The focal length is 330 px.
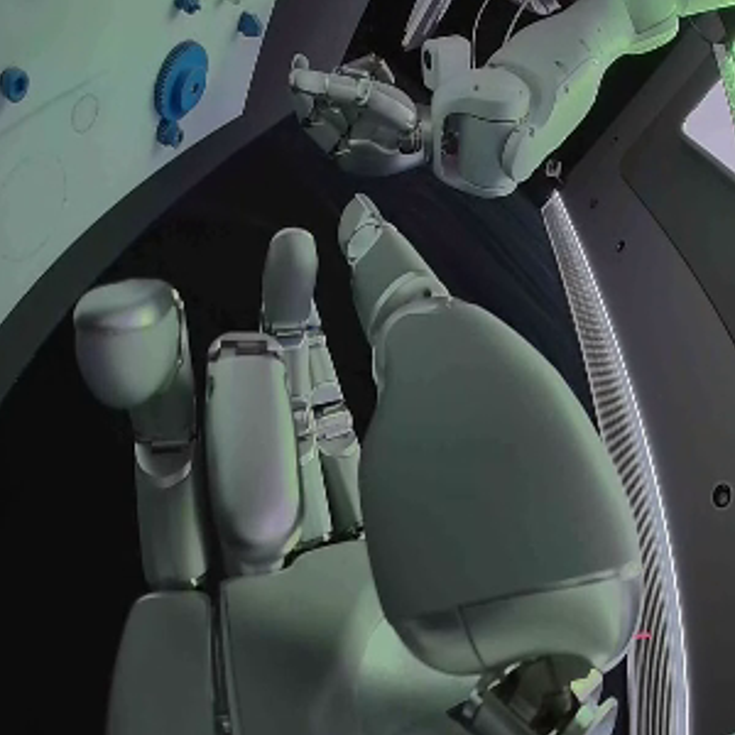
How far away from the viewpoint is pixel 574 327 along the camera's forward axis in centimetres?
189.6

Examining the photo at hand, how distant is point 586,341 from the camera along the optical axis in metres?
1.738

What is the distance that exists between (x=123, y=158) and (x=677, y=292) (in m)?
2.096

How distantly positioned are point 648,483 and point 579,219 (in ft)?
5.907

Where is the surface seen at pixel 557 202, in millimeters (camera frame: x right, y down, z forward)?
(1629, -1133, 2402)

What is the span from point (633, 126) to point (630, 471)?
2273 millimetres

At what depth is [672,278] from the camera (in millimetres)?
1280

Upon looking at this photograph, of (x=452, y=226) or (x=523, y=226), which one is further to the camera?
(x=523, y=226)

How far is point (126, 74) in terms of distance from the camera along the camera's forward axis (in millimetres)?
165

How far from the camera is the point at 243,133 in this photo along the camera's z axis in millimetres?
431

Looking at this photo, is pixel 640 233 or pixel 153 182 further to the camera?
pixel 640 233

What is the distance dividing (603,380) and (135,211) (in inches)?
78.05

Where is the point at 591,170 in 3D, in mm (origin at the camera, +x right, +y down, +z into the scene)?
(1887, -1325, 2185)

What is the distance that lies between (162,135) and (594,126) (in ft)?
10.745

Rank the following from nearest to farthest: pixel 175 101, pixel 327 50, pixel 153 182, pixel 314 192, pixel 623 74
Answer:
pixel 175 101, pixel 153 182, pixel 327 50, pixel 314 192, pixel 623 74

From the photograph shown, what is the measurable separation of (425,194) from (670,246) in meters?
1.462

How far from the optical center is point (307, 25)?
39.2 centimetres

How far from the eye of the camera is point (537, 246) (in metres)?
2.154

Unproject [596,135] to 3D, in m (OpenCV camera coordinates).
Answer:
(2.024, -1.638, 2.198)

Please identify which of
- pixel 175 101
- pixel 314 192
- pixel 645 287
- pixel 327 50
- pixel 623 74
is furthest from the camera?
pixel 623 74

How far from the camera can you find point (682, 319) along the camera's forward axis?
1174 millimetres

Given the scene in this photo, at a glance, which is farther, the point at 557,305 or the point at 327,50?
the point at 557,305

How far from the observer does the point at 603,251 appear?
1838 mm
